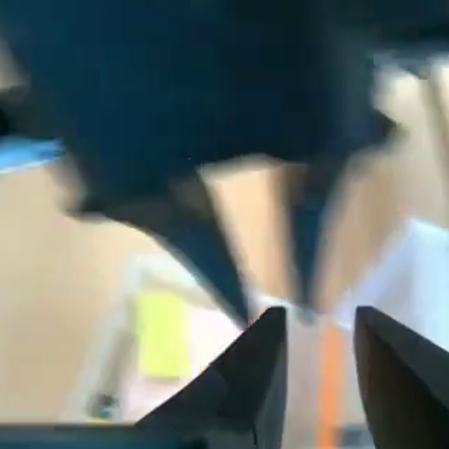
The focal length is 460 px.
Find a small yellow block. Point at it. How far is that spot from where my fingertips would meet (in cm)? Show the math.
Where the fingertips would meet: at (323, 334), depth: about 10.9 cm
Small yellow block: at (163, 332), depth: about 26.3 cm
Forward = object depth - fingertip depth = 26.3 - 10.9 = 15.4 cm
Right of the fingertips: about -7.6 cm
Down from the fingertips: about 2.5 cm
Total distance = sqrt(forward^2 + right^2 + down^2) = sqrt(15.4^2 + (-7.6)^2 + 2.5^2) = 17.4 cm
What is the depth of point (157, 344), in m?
0.260
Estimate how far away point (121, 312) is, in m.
0.257
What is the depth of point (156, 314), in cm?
26.6
